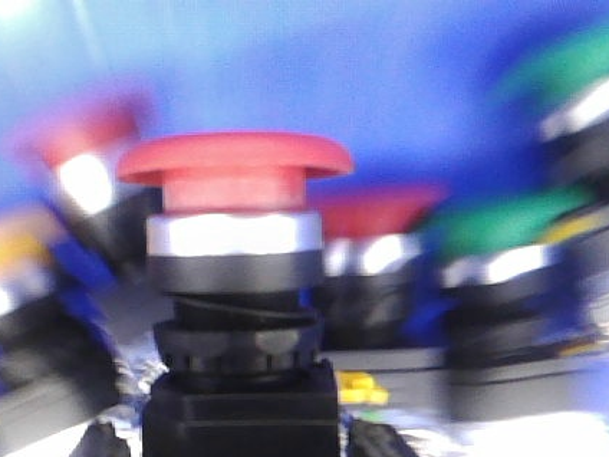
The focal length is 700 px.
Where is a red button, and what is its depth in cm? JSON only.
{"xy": [224, 171], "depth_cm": 10.8}
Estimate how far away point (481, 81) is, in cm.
21.2
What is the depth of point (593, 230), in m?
0.188
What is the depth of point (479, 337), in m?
0.189
